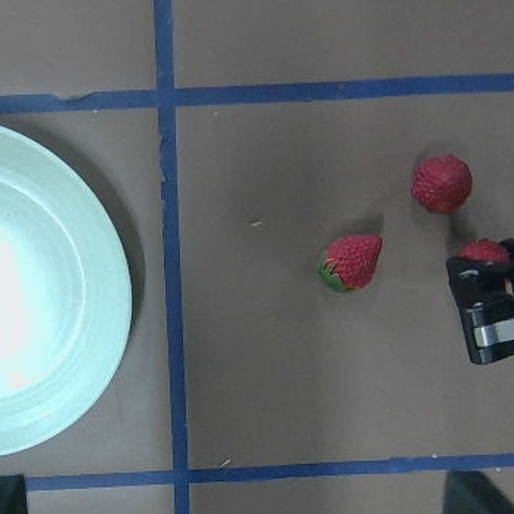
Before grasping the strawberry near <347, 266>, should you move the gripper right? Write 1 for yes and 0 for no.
1
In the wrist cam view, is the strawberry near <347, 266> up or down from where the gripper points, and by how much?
Around 19 millimeters up, I think.
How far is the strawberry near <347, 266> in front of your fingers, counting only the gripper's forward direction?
246 millimeters more.
